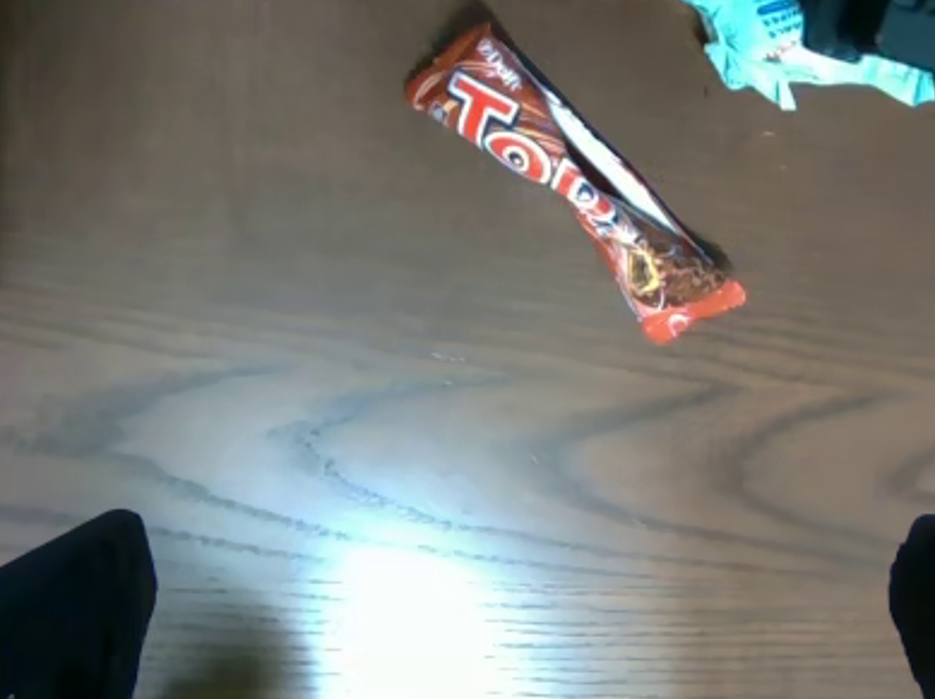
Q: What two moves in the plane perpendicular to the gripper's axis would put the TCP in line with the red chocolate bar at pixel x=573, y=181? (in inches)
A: right 0.9 in, down 1.4 in
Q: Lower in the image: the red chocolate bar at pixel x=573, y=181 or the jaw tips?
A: the jaw tips
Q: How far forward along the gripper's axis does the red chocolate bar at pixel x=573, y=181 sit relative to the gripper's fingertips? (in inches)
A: 9.6 in
